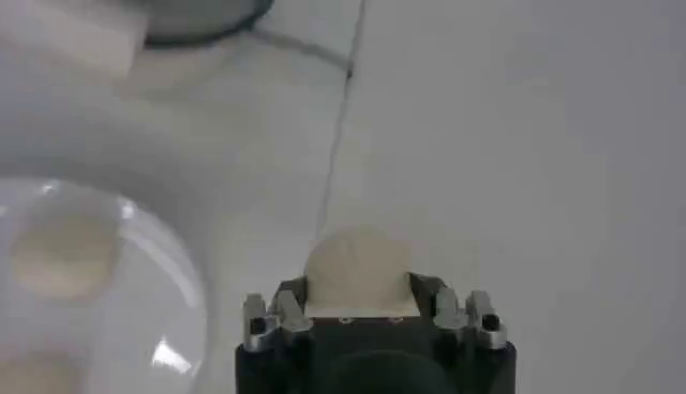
Question: Tell me the distance between the camera and the point at (24, 92).
Answer: Maybe 34.5 centimeters.

Question: Tell me the distance between the camera and the point at (519, 300).
Answer: Maybe 74.4 centimeters.

Question: Tell me the distance between the camera and the point at (366, 16).
Answer: Maybe 60.8 centimeters.

Question: Tell me the distance between the camera and the point at (457, 212).
Answer: Maybe 69.4 centimeters.

